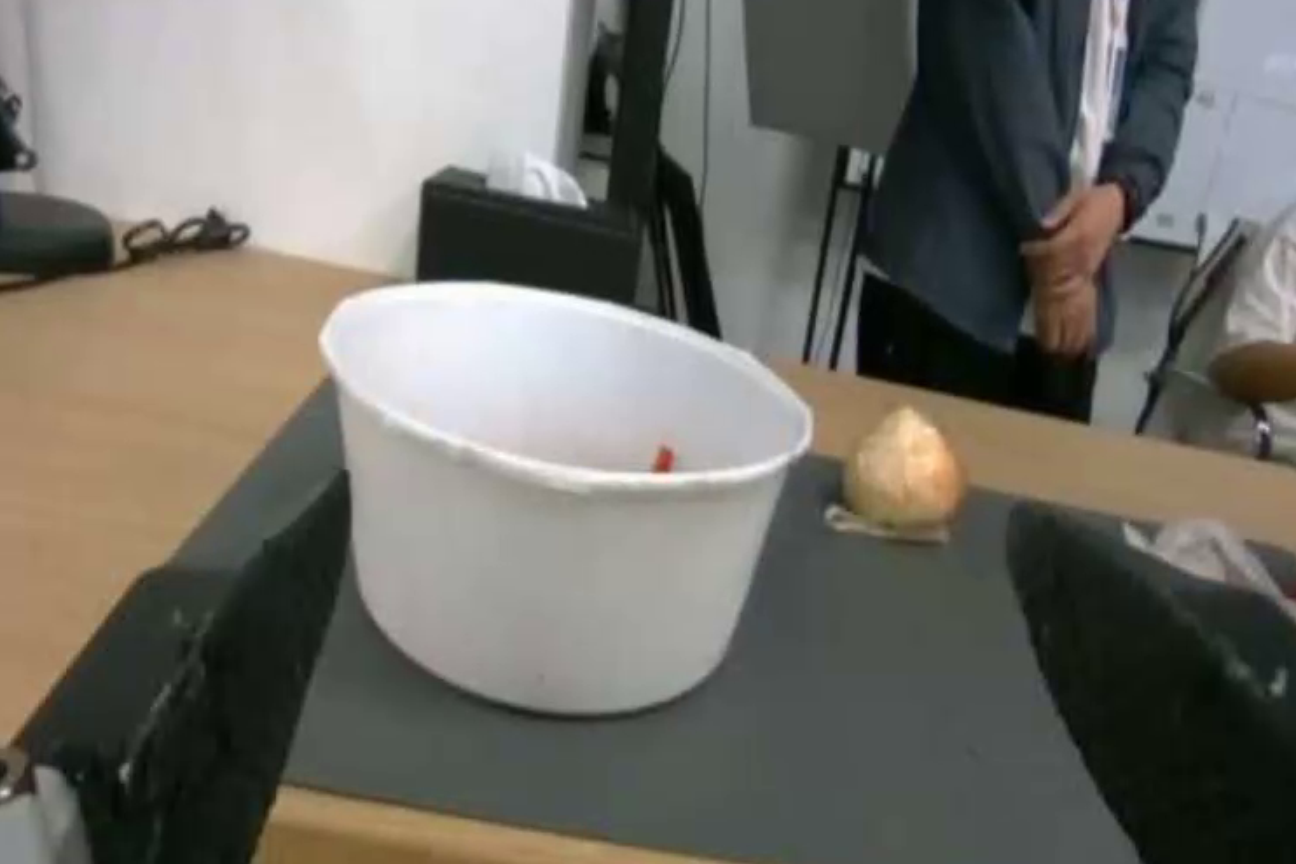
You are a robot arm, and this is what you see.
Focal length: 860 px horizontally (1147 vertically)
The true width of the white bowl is 18.0 cm.
